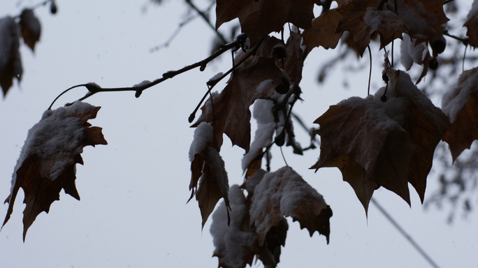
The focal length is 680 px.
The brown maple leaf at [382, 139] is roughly 6 inches across.
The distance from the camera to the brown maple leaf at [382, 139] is 30 inches.
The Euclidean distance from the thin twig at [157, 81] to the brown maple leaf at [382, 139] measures 11 inches.
